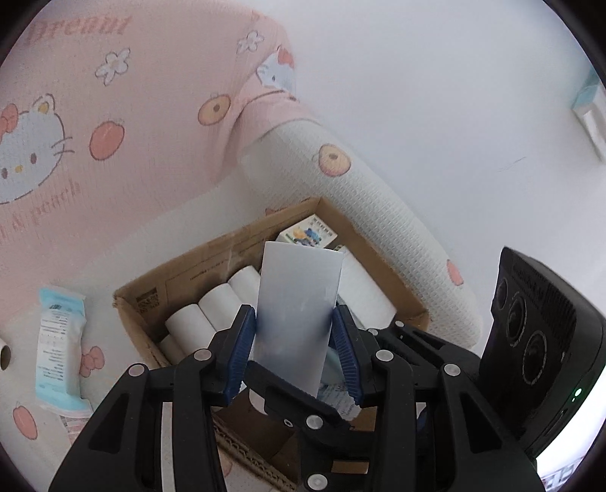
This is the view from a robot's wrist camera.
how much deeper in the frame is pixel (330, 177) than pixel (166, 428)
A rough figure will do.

approx. 131 mm

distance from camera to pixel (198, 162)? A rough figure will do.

approx. 412 mm

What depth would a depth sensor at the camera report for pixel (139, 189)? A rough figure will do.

approx. 343 mm

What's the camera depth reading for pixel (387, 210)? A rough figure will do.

approx. 323 mm

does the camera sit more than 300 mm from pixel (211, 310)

no

